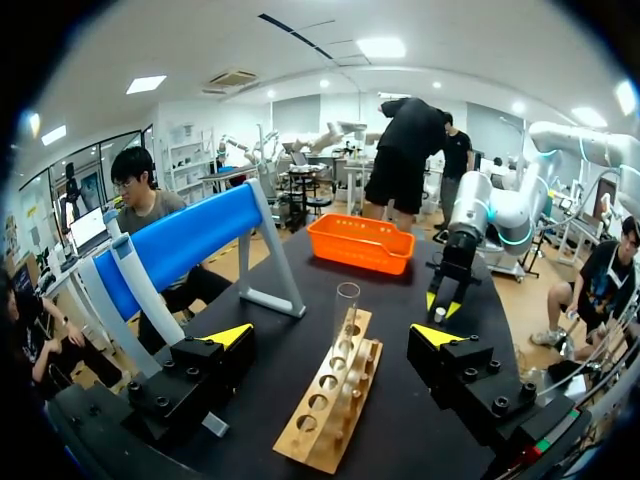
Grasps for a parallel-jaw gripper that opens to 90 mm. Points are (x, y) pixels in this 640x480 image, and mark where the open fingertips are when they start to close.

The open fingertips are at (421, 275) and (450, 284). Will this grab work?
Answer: Yes

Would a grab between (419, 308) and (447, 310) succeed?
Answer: No

